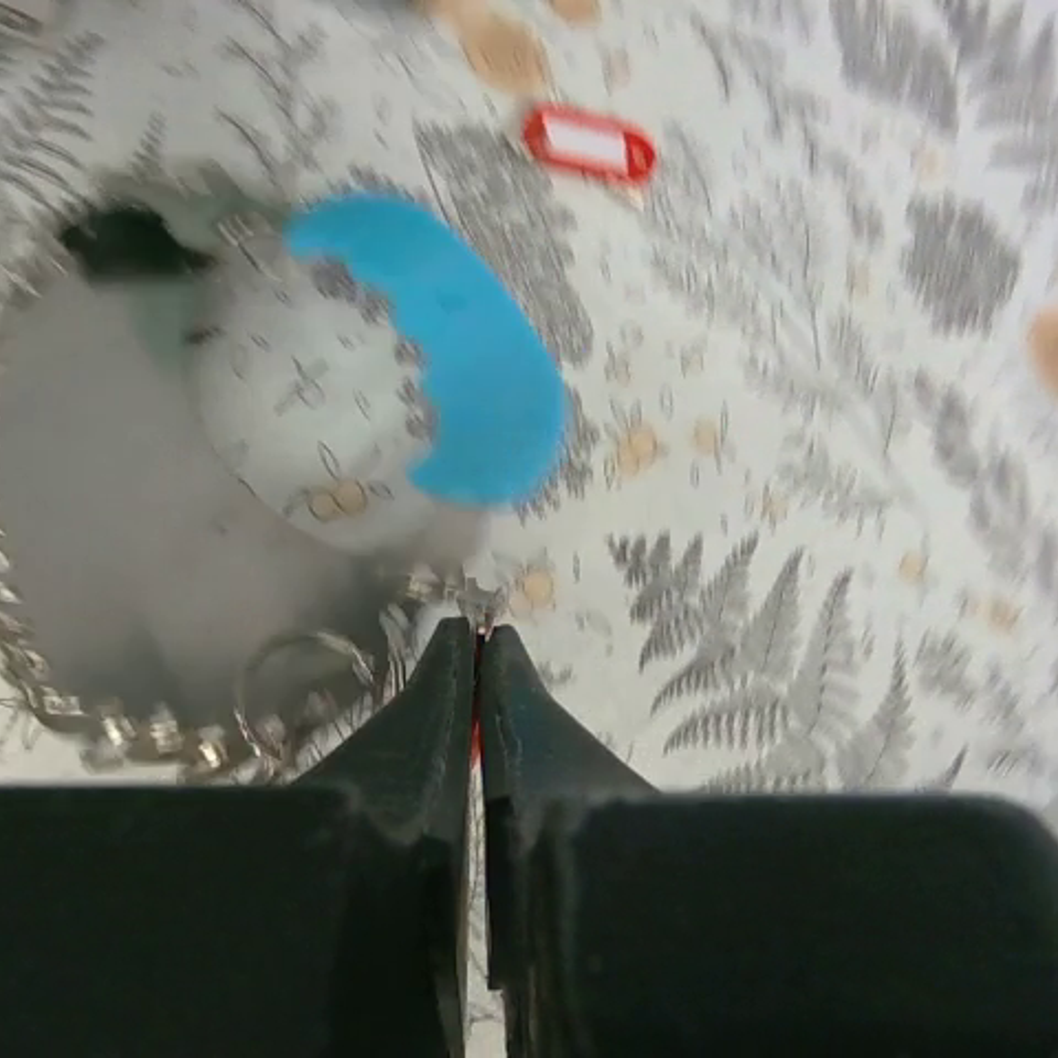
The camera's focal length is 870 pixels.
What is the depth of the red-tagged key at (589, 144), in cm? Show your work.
Real span ≈ 4.8 cm
Endpoints: (523, 126), (655, 162)
Span in pixels = √((655 - 523)² + (162 - 126)²) = 137 px
Depth = focal length × real span / span in pixels = 870 × 4.8 / 137 = 30.5 cm
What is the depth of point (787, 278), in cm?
30.7
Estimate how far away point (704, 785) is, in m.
0.257
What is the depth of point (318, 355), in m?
0.248
